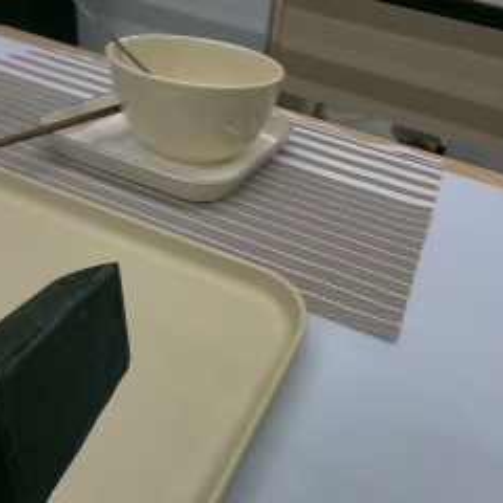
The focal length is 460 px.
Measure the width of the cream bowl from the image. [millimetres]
102mm.

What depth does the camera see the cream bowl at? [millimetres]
279mm.

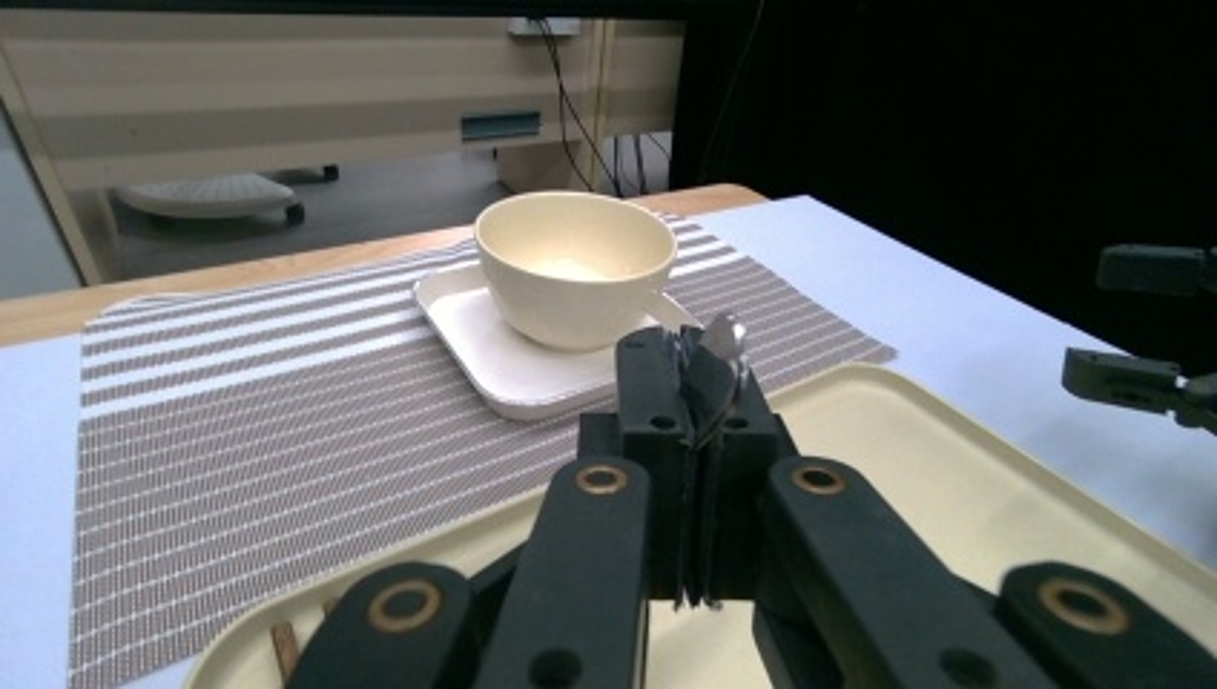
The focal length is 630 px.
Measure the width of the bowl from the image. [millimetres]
103mm.

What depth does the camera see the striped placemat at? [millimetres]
305mm.

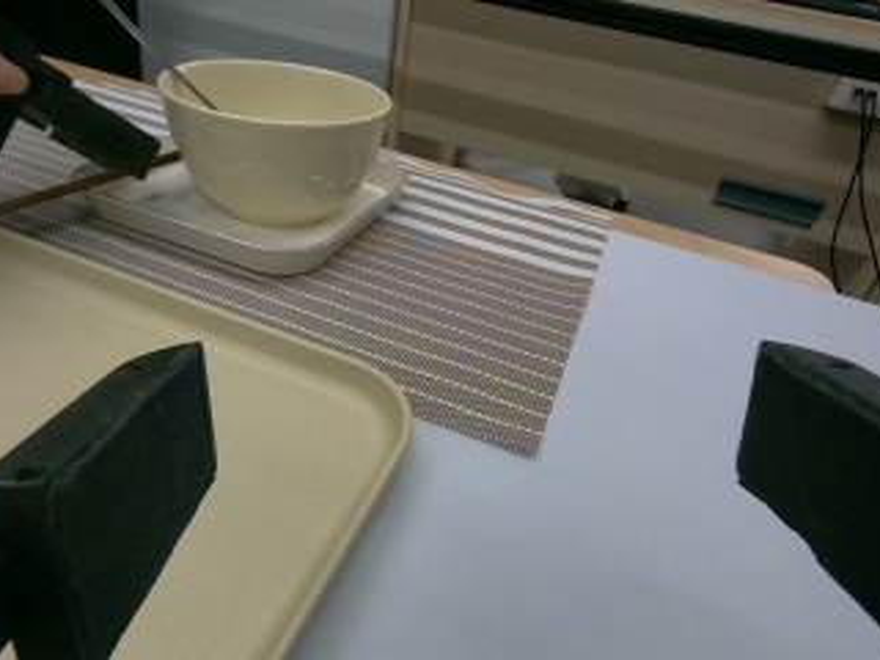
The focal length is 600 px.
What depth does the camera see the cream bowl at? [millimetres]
279mm.

